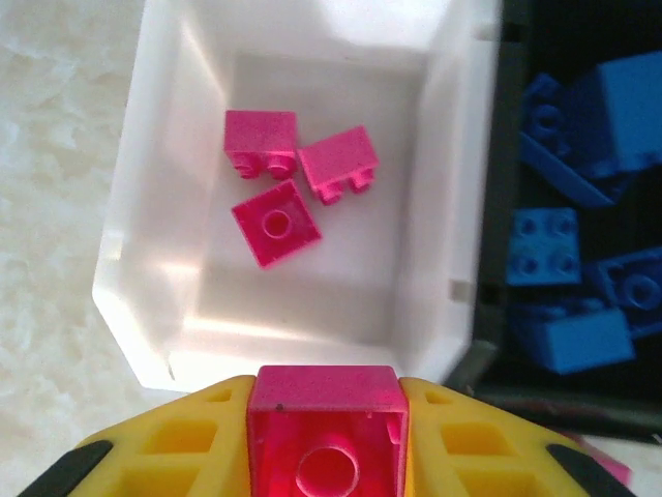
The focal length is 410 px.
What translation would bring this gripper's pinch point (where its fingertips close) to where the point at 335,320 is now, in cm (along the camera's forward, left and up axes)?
(11.2, -0.5, 0.0)

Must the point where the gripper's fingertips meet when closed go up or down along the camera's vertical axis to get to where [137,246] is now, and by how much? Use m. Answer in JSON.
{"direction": "up", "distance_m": 0.036}

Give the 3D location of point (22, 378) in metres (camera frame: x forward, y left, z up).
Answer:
(0.203, 0.153, -0.064)

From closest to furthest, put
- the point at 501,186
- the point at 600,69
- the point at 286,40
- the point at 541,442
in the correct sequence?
the point at 541,442 → the point at 501,186 → the point at 600,69 → the point at 286,40

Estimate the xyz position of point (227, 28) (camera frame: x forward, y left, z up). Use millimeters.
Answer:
(177, 43, 98)

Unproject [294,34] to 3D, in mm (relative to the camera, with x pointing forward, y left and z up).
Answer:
(190, 14, 102)

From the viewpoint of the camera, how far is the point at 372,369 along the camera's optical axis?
85 mm

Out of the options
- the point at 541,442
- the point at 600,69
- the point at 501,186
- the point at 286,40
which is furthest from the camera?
the point at 286,40

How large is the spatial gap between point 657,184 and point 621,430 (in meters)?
0.119

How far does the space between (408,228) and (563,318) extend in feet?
0.254

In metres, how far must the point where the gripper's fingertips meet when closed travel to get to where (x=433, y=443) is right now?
0.034

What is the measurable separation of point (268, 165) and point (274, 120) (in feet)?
0.064

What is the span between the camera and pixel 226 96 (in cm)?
20.8

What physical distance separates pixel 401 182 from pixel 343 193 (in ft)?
0.100

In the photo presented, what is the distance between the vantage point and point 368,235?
0.209 metres

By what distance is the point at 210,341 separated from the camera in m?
0.174

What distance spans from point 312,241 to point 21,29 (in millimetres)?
198

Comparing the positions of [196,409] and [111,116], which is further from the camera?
[111,116]

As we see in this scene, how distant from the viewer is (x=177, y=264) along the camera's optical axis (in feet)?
0.565

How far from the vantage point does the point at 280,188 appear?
18.8 centimetres

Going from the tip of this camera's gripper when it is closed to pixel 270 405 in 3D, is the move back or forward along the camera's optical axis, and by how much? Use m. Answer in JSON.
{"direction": "back", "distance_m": 0.020}

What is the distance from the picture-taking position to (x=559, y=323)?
6.32 inches

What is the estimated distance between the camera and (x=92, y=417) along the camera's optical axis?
20.2cm

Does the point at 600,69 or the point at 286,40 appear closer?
the point at 600,69

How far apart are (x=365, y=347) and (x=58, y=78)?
8.50 inches

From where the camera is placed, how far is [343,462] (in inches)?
2.95
